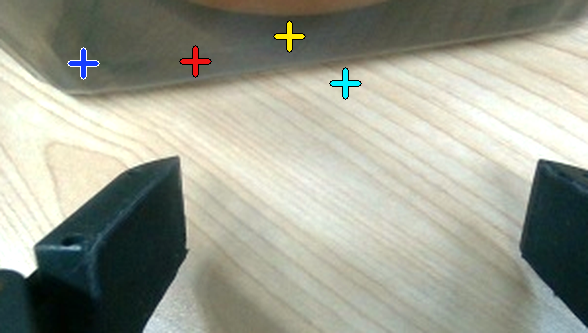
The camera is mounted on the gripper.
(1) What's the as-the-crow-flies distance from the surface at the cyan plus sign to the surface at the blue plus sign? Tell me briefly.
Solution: ~7.7 centimeters
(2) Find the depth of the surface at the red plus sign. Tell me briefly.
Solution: 12.8 centimeters from the camera.
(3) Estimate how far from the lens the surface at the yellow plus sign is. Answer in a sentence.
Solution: It's about 12.2 centimeters away.
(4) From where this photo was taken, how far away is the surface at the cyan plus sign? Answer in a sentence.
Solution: It's roughly 13.4 centimeters from the lens.
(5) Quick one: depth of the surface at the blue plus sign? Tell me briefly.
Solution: Depth: 12.2 centimeters.
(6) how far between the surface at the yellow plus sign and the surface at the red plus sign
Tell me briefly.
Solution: roughly 2.9 centimeters
